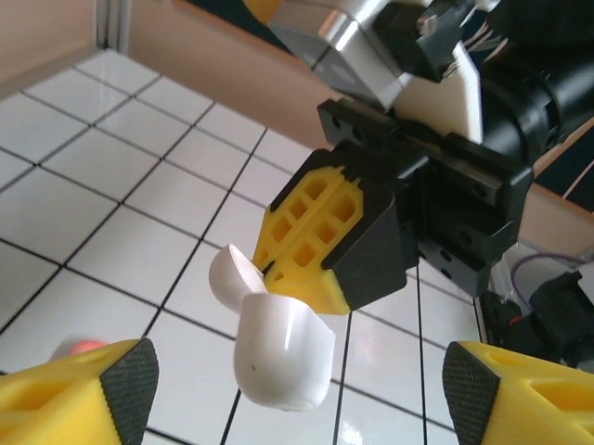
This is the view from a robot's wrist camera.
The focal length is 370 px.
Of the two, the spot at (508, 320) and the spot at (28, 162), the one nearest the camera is the spot at (28, 162).
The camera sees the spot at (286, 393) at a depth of 4in.
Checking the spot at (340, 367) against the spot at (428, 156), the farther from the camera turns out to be the spot at (340, 367).
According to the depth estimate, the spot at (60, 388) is 3in from the camera.
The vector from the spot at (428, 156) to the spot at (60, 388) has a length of 6in.
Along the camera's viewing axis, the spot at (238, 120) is 25in out.
